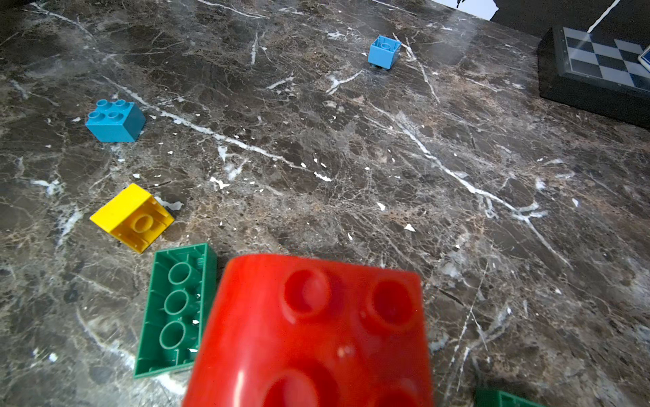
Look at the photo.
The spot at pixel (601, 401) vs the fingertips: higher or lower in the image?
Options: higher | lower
lower
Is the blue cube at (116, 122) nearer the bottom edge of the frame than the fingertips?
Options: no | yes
no
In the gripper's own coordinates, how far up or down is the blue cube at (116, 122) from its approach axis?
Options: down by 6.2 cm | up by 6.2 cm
up by 6.2 cm
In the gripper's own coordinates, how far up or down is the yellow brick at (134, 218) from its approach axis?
up by 1.5 cm
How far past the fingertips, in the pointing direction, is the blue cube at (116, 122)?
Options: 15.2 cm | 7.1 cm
15.2 cm
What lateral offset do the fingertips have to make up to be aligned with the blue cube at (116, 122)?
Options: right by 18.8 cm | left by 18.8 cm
left by 18.8 cm
